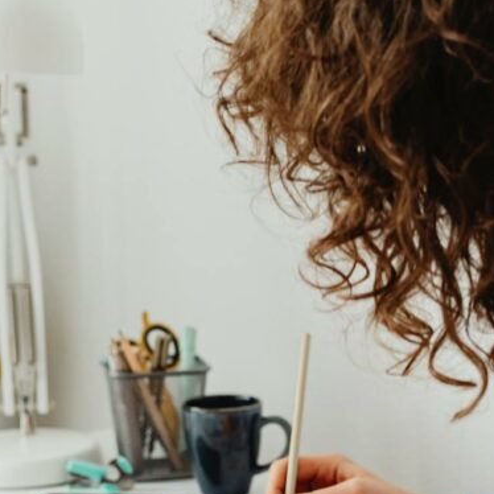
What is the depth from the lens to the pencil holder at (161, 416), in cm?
141.5
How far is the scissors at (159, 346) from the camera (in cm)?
143.6
